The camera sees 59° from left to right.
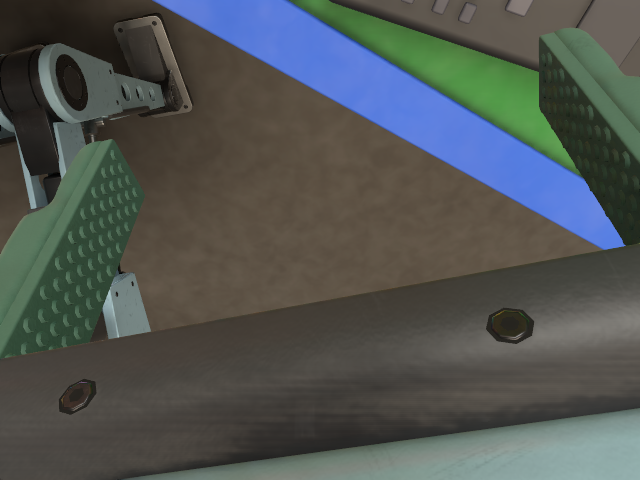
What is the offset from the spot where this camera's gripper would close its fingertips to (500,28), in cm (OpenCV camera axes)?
(9.4, -8.0, 14.7)

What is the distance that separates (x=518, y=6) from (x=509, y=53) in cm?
2.6

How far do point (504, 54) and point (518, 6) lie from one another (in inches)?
1.05

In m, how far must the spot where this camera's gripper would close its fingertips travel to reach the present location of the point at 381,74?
0.186

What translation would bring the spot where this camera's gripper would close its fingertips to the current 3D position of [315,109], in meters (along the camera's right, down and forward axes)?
(-0.010, -0.238, 1.015)

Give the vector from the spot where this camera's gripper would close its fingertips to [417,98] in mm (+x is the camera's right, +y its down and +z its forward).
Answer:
(56, -52, 181)

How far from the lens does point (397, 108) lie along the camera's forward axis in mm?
335

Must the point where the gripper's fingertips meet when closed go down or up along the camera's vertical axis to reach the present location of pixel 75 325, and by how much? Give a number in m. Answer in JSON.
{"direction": "down", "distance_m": 0.049}

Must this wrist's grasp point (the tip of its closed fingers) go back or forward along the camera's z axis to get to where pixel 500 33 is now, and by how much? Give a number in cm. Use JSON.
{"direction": "forward", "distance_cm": 14.9}

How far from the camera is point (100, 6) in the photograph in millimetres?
1030

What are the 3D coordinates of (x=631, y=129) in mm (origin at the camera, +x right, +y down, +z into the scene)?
(55, -19, 99)

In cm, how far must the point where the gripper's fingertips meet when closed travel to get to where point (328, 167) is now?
111.4

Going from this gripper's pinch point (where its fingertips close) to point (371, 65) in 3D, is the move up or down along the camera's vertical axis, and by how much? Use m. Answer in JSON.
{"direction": "up", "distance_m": 0.067}

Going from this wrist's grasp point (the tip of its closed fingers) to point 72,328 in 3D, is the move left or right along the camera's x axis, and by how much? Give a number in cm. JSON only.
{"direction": "left", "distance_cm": 5.3}

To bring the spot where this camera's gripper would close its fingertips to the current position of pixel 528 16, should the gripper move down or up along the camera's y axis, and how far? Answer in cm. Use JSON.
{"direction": "up", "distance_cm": 8.5}

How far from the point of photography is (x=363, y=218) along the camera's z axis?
134.8 cm

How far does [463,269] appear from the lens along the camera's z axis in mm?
1457

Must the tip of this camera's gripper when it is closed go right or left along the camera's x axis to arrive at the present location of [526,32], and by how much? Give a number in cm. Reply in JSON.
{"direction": "right", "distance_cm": 10.8}

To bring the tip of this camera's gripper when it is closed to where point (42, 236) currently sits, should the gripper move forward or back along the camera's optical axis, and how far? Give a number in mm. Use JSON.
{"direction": "back", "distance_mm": 28}

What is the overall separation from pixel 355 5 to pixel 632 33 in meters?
0.146
